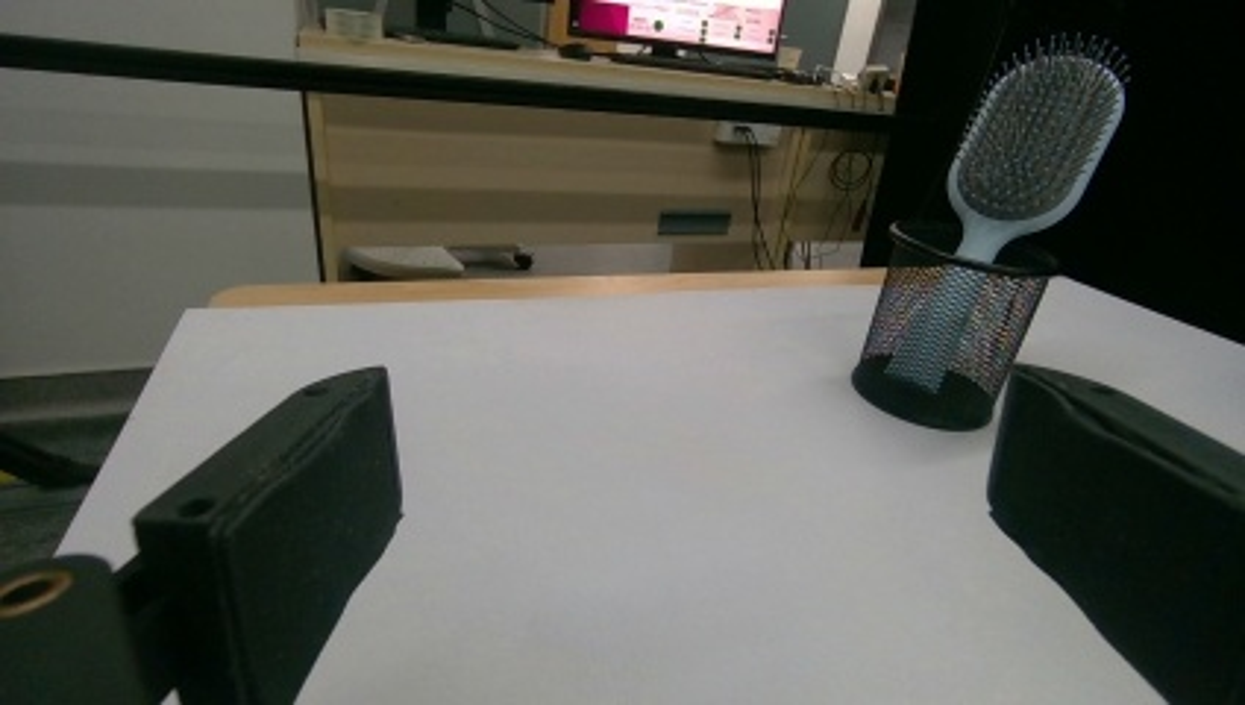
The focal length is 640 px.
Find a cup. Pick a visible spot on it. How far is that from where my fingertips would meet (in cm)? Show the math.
Where the fingertips would meet: at (677, 395), depth ~ 11.4 cm
Cup: at (958, 304), depth ~ 33.1 cm
Forward = object depth - fingertip depth = 33.1 - 11.4 = 21.7 cm
Right of the fingertips ~ 16.5 cm
Down from the fingertips ~ -3.3 cm
Total distance = sqrt(forward**2 + right**2 + down**2) = sqrt(21.7**2 + 16.5**2 + (-3.3)**2) = 27.5 cm
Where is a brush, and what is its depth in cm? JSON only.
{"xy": [1043, 124], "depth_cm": 36.3}
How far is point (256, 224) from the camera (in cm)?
126.5
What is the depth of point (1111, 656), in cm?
22.5
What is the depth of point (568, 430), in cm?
31.7
